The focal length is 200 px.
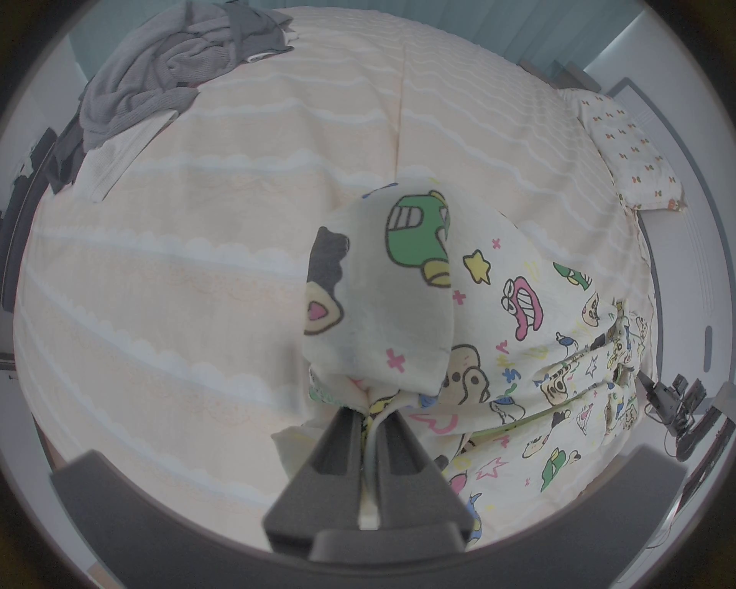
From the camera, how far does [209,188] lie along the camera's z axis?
11.4cm

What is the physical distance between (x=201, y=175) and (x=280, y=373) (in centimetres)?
16.4

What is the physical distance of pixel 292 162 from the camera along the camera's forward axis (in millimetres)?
125

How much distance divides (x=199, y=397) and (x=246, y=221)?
11.8 cm

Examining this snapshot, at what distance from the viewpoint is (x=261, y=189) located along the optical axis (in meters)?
0.119

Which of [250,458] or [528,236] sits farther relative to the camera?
[528,236]

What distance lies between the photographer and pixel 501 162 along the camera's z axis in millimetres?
163

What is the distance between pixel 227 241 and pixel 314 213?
6.1 cm

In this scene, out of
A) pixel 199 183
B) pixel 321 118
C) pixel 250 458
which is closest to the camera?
pixel 250 458

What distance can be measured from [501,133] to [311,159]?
9.60 inches

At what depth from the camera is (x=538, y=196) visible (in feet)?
0.542

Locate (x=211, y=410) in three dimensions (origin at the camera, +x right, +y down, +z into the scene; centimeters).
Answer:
(-9.7, 7.2, 9.2)

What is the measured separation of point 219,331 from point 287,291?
5.0cm

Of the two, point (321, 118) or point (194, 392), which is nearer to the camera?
point (194, 392)

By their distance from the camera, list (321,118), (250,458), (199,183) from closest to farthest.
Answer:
(250,458)
(199,183)
(321,118)

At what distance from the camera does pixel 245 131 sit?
4.96 inches

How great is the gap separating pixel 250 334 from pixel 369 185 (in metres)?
0.125

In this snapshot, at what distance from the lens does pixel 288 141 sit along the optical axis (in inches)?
5.05

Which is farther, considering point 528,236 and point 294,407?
point 528,236

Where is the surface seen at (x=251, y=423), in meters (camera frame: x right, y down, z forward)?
(-0.069, 0.077, 0.095)

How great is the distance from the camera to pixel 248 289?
4.27 inches

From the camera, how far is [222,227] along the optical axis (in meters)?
0.112

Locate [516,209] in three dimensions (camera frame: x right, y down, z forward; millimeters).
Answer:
(141, -80, 152)
